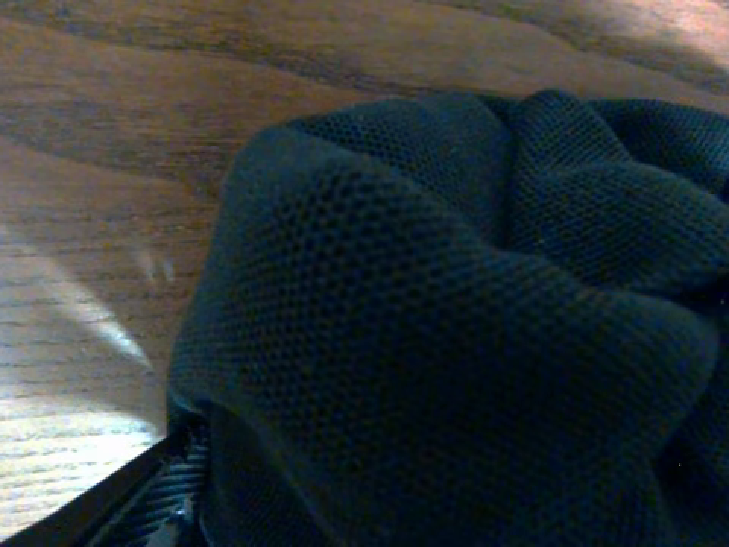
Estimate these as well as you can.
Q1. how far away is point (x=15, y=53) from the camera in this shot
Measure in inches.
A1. ~2.6 in

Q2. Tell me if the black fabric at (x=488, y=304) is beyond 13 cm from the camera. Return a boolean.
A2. false

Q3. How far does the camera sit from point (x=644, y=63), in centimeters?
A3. ~9.0 cm

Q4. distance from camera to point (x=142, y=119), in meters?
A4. ~0.074 m

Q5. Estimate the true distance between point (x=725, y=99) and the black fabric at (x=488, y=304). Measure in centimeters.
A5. ~8.3 cm

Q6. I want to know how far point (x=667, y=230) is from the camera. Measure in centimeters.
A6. ~6.5 cm

